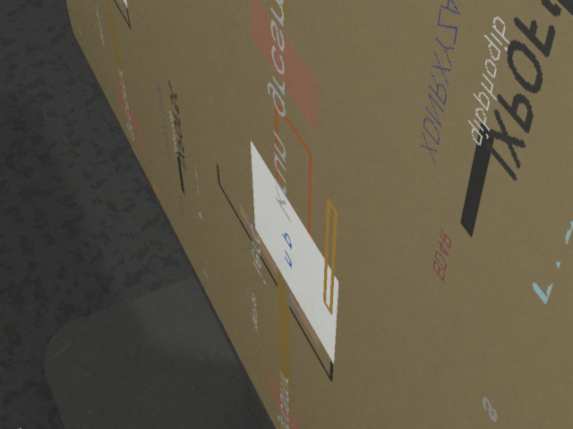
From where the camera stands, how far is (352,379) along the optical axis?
27.9 cm

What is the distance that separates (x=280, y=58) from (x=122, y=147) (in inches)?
16.12

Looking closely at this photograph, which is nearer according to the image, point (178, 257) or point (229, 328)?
point (229, 328)

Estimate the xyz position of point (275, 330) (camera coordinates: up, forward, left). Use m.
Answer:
(-0.041, 0.348, 0.004)

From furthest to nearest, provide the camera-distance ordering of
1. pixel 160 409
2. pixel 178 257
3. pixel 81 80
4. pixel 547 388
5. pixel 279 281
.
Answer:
pixel 81 80
pixel 178 257
pixel 160 409
pixel 279 281
pixel 547 388

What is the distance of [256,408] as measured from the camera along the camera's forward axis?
496 millimetres

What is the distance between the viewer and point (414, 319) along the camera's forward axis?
21.7 centimetres

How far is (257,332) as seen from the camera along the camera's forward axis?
14.89 inches

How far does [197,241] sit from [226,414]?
11.6 centimetres

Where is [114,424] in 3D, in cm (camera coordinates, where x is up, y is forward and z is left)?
(-10.6, 50.1, 8.7)

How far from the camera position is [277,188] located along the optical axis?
283 mm

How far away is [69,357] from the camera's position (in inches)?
20.70

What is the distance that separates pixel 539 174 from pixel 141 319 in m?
0.415

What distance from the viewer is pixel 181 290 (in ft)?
1.812

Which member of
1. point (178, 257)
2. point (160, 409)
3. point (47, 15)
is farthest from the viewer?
point (47, 15)

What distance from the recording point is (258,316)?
0.367 meters

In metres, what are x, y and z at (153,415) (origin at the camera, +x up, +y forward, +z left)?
(-0.102, 0.504, 0.068)

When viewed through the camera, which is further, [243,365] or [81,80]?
[81,80]

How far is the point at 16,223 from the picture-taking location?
0.597 metres

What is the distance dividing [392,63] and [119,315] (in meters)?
0.387

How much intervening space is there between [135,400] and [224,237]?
16.9 cm

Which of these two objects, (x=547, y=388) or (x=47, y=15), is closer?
(x=547, y=388)

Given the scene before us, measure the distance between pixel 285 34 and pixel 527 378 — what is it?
100mm
